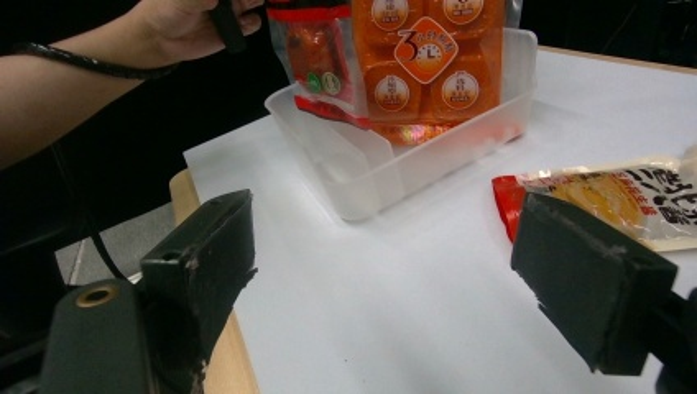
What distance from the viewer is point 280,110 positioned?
14.27 inches

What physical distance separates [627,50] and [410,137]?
141.6 centimetres

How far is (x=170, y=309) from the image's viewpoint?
6.3cm

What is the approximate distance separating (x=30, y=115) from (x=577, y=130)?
53.6cm

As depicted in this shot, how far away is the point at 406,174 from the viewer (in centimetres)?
30.5

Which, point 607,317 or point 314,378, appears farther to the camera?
point 314,378

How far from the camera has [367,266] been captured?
0.28 m

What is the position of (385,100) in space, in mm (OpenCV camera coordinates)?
(40, -100, 373)

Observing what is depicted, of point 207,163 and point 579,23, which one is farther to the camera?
point 579,23

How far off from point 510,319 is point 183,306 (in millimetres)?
207

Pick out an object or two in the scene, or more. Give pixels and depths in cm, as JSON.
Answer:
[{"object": "orange snack pack", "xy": [428, 56], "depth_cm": 34.9}]

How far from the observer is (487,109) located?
0.36 meters

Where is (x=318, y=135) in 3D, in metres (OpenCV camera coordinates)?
(-0.032, -0.066, 0.386)

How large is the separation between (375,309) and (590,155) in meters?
0.23

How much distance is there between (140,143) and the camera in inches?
49.24

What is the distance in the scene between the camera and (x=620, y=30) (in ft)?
4.18

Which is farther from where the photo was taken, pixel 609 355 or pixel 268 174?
pixel 268 174

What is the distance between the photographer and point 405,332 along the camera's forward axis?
227mm
